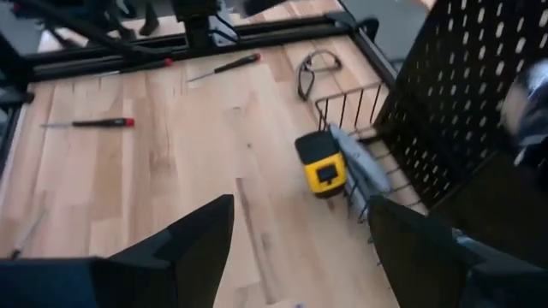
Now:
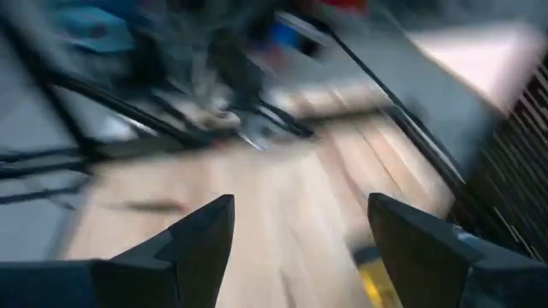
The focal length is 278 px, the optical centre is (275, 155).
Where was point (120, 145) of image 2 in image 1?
[49, 61]
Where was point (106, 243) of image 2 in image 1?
[53, 160]
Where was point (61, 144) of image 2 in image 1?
out of view
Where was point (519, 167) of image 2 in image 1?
[443, 54]
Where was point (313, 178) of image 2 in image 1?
[265, 88]
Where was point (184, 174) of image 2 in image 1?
[129, 89]
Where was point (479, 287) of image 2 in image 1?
on the gripper
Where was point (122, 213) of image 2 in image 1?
[64, 131]
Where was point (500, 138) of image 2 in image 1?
[431, 28]
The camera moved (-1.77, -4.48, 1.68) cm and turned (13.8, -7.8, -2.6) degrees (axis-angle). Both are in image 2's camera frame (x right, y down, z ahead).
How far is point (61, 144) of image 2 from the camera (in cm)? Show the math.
Same point in image 1: out of view, so can't triangulate
Estimated depth ≈ 64.9 cm
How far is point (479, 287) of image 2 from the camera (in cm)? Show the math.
Same point in image 1: it moves with the camera, so can't triangulate
Estimated depth ≈ 5.5 cm
